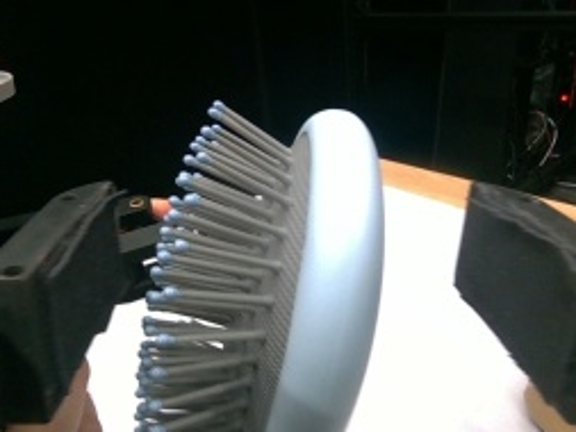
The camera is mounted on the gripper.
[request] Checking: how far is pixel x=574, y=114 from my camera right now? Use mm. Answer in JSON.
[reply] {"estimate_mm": 1849}
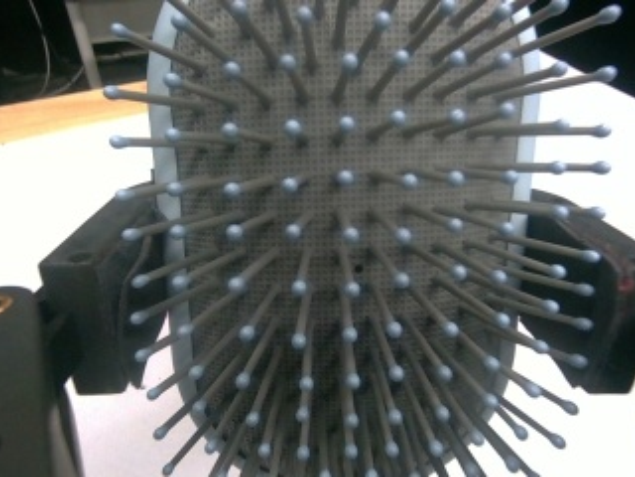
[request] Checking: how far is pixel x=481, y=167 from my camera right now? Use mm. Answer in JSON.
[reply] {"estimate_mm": 80}
